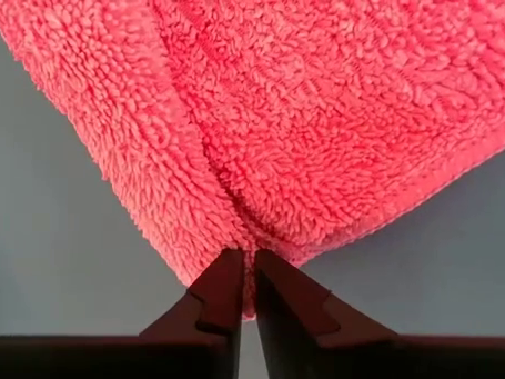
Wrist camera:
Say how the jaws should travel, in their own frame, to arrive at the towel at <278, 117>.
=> Right 0.8 centimetres; up 4.2 centimetres; forward 0.7 centimetres.
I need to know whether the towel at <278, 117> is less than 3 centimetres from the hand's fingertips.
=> Nope.
